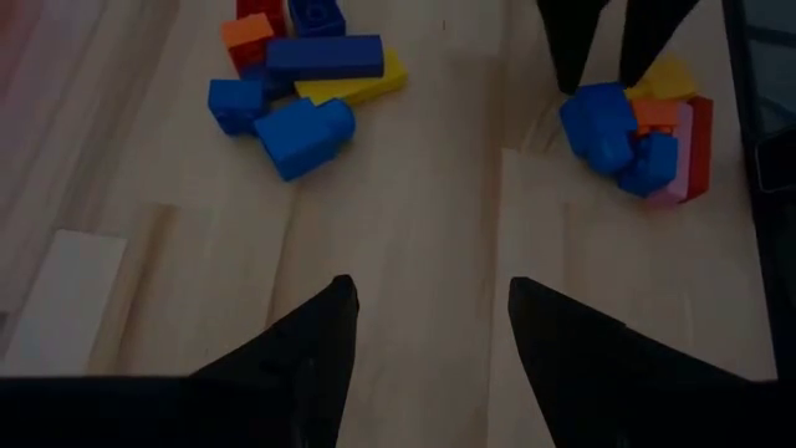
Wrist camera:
1. If a caption for this image read 'the long red block at column 700, row 103 is on the left, the small orange block at column 246, row 31 is on the right', would the caption contain an error?
A. yes
B. no
A
2. If this image were split down the middle into two tiles, which tile would lack the small orange block at column 246, row 31, left or right?
A. right
B. left
A
3. If a tool must reach the long red block at column 700, row 103 from the side not facing the yellow block at column 355, row 91, is that left or right, from the camera's view?
A. left
B. right
B
4. If you index the photo as a matrix with rows counted from the top, does the long red block at column 700, row 103 sit in a later row than the small orange block at column 246, row 31?
A. yes
B. no
A
